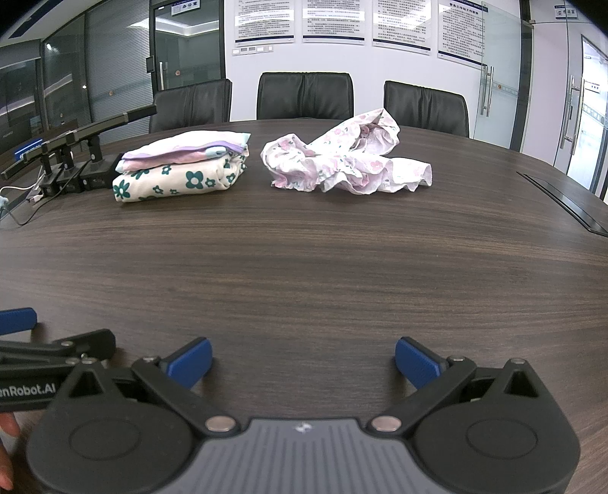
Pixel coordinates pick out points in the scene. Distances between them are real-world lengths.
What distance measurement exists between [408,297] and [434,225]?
0.131 metres

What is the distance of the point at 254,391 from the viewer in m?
0.141

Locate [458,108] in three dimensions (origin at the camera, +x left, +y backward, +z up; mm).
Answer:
(-846, -1204, 924)

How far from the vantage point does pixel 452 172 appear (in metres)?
0.458

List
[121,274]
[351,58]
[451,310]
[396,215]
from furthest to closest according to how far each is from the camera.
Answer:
[351,58] → [396,215] → [121,274] → [451,310]

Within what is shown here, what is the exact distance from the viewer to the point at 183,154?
0.308 metres

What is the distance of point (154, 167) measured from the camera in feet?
1.051

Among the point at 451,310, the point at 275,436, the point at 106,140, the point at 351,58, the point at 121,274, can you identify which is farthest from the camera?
the point at 106,140

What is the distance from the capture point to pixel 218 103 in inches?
49.60

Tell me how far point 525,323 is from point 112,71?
4247 mm

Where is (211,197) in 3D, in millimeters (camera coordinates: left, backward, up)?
(121, -342, 101)

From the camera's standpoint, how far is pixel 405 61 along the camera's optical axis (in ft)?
7.245

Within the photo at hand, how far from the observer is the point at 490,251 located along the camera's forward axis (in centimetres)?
24.9

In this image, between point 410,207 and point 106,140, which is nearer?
point 410,207

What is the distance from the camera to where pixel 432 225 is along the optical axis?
0.933 feet

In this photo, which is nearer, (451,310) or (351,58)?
(451,310)

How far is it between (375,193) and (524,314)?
235 millimetres

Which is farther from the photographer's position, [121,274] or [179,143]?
[179,143]

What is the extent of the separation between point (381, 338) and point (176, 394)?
132mm

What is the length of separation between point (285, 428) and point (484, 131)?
3646mm

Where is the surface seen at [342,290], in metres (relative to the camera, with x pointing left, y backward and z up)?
(-0.027, -0.205, -0.010)

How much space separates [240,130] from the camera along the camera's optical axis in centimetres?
74.8

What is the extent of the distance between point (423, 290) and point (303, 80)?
1438 mm
